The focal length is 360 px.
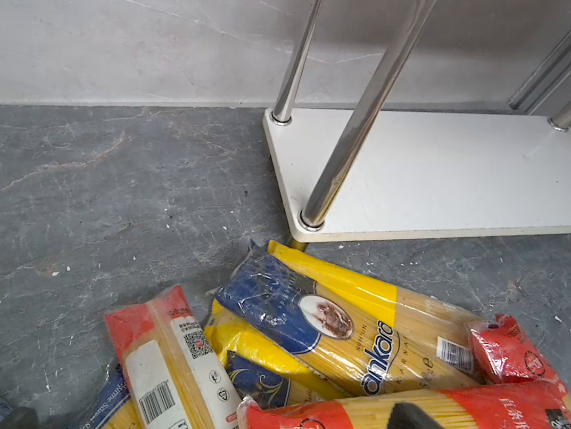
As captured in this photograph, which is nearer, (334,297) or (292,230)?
(334,297)

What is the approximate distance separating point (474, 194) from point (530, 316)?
15.7cm

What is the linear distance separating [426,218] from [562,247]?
0.270 meters

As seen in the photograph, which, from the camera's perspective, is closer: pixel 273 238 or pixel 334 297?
pixel 334 297

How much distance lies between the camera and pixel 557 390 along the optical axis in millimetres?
376

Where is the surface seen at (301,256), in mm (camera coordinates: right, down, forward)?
(15, 46, 425)

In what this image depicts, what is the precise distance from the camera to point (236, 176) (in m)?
0.505

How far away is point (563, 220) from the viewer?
528 millimetres

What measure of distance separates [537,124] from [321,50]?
0.352m

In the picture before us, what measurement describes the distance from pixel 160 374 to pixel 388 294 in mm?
261

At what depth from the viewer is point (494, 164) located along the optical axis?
55.8 cm

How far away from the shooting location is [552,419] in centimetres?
34.0

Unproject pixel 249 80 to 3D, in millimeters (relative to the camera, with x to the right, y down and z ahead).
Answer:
(-64, -208, 600)

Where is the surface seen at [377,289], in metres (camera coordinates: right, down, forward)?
(0.097, 0.078, 0.424)

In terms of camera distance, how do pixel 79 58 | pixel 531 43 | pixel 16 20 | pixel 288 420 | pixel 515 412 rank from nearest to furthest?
pixel 288 420 → pixel 515 412 → pixel 16 20 → pixel 79 58 → pixel 531 43

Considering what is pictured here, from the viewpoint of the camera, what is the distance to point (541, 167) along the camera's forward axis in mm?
584

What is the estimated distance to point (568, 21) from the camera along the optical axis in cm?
73.0

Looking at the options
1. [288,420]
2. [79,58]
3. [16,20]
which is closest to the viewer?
[288,420]

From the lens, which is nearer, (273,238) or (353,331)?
(353,331)

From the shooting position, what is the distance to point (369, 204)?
17.69 inches

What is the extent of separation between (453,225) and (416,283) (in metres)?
0.078

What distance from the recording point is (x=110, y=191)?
0.430 metres

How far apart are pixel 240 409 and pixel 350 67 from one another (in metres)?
0.549
